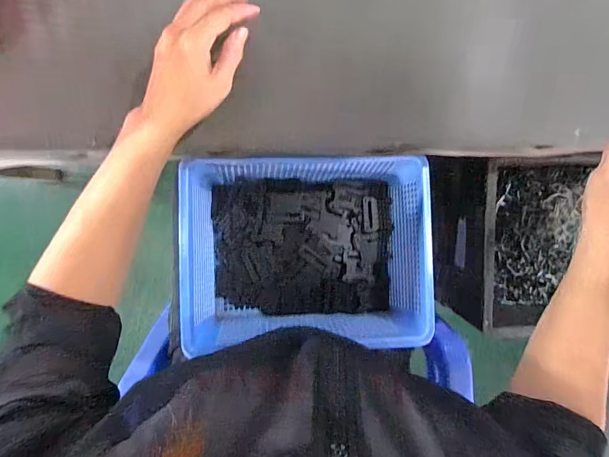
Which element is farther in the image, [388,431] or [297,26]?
[297,26]

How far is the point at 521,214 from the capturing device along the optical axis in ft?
1.871

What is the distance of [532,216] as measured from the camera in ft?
1.843

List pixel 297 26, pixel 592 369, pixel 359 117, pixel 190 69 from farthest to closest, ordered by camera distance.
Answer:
pixel 359 117 → pixel 297 26 → pixel 592 369 → pixel 190 69

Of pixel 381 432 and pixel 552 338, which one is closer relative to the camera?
pixel 381 432

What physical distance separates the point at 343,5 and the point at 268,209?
0.910 ft

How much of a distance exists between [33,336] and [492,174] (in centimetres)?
51.7

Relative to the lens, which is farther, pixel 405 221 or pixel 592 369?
pixel 405 221

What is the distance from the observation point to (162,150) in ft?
1.130

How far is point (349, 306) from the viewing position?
53.8 cm

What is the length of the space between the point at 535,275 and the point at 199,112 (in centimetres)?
54.8

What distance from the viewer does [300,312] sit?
0.537 metres

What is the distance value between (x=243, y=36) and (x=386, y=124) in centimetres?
25.0

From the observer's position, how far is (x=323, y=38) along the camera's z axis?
493mm

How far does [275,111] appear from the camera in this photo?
0.522 meters

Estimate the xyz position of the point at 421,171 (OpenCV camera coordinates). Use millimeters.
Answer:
(146, -72, 468)

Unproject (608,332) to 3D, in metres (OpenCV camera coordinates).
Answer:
(0.298, 0.102, 0.368)

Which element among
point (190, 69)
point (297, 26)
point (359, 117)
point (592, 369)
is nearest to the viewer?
point (190, 69)

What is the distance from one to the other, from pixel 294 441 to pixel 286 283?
12.19 inches

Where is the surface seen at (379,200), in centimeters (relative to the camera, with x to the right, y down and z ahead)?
(10.6, -3.9, 53.4)

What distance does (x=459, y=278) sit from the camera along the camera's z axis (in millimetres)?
595

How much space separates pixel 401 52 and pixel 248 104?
0.212 metres

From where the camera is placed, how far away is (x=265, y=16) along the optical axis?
47.0 cm
